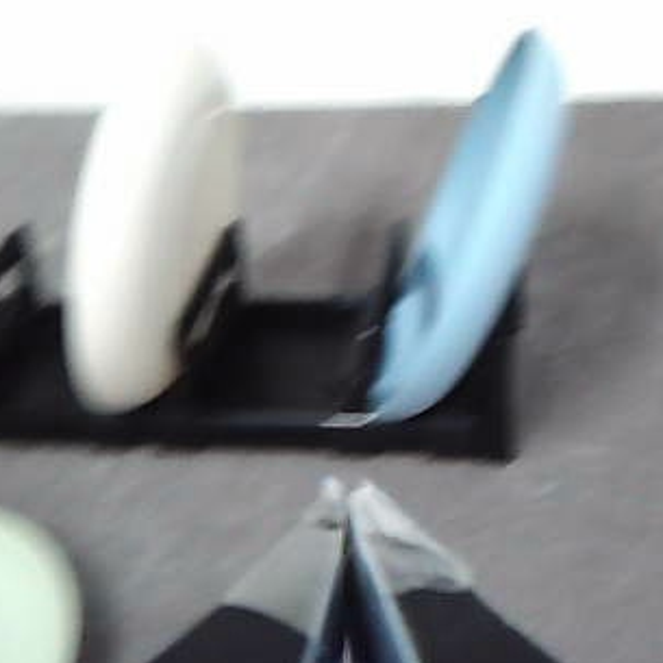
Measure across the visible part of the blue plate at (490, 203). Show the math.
True size: about 18.3 cm
Edge pixels: (402, 419), (550, 50)
Size in the image = sqrt((550 - 402)^2 + (419 - 50)^2) = 398 px
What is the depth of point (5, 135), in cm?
88.6
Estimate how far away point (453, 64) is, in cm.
80.6
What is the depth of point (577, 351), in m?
0.548
